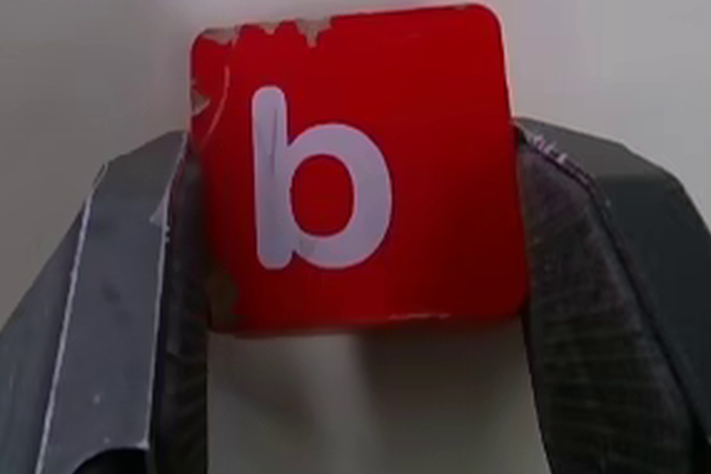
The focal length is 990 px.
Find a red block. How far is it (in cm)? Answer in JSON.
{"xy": [350, 133], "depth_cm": 9.6}
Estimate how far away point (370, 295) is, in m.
0.092
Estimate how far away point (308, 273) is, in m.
0.093
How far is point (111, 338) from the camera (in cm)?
6.8
